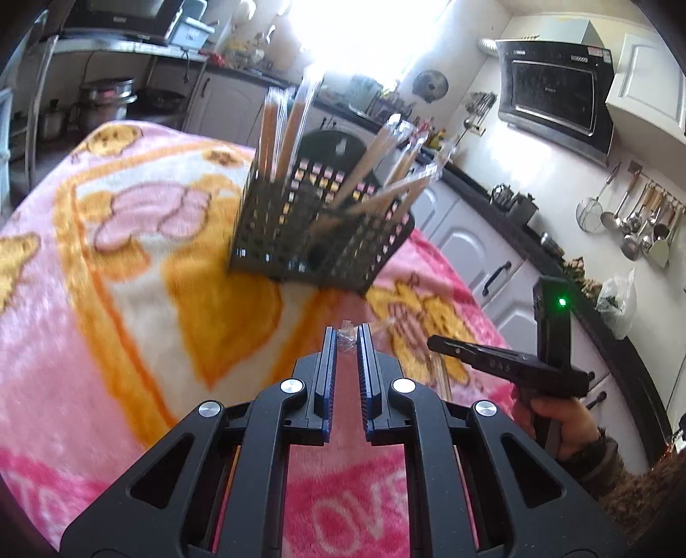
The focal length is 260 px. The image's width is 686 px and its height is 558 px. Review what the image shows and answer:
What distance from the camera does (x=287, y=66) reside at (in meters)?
1.481

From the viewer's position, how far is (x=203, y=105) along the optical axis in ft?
3.759

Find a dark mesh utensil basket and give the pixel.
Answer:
(317, 232)

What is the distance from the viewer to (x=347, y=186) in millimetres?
278

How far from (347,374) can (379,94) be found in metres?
2.082

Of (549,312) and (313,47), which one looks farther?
(313,47)

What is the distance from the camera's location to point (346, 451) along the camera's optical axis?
0.546ft

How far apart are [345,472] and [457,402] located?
0.547ft

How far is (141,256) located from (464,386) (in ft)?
1.277

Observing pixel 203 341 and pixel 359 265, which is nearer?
pixel 203 341

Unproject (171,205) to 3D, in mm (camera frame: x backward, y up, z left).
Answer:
(-276, 86, 215)

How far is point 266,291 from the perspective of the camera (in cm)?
25.6

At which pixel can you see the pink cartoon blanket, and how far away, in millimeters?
(129, 266), 185 millimeters

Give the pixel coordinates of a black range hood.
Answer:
[553,99]

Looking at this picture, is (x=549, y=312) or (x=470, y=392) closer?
(x=549, y=312)

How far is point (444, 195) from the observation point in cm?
97.0

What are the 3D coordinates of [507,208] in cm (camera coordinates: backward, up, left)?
(-108.4, 31.7, -80.6)

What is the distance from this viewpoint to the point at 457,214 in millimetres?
884

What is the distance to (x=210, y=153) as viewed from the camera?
1.470 feet

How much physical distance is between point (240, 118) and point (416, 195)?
143.8 cm
